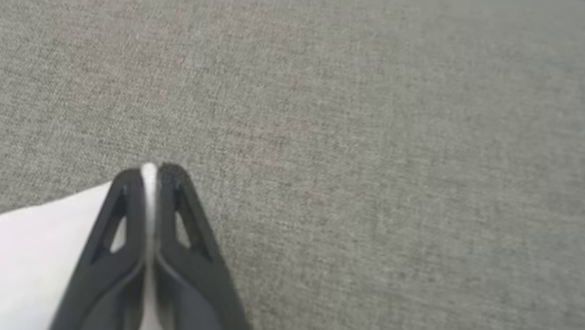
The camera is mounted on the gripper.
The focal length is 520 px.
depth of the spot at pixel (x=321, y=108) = 6.6 inches
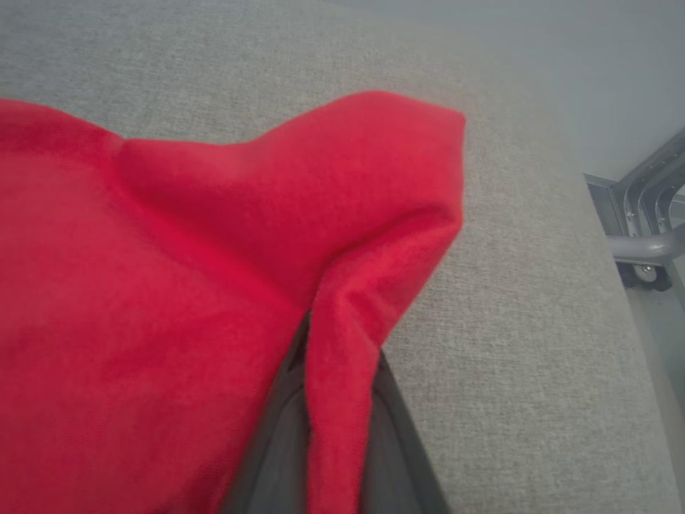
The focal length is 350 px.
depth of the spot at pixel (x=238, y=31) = 9.7 inches
